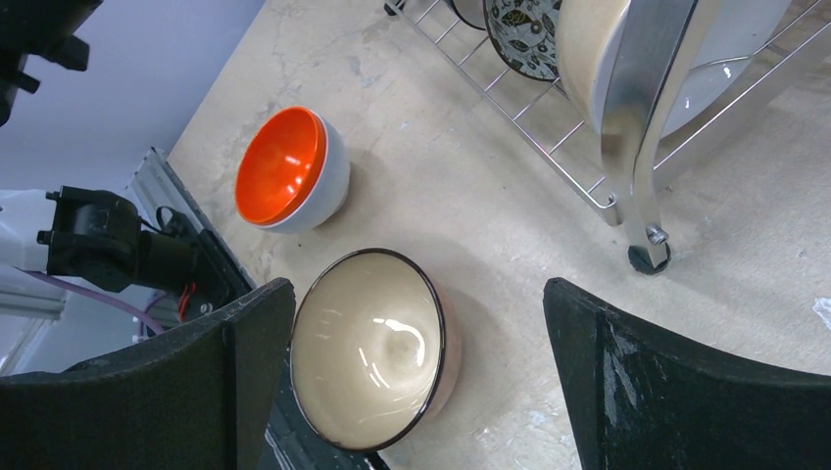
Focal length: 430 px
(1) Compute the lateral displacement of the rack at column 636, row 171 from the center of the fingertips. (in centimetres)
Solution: Right 7.7 centimetres.
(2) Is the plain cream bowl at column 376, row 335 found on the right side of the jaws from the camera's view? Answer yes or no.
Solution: No.
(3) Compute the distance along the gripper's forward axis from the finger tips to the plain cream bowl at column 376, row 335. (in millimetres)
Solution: 75 millimetres.
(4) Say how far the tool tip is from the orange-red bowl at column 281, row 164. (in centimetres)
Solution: 30.6 centimetres.
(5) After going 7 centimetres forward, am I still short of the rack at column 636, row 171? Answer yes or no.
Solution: No.
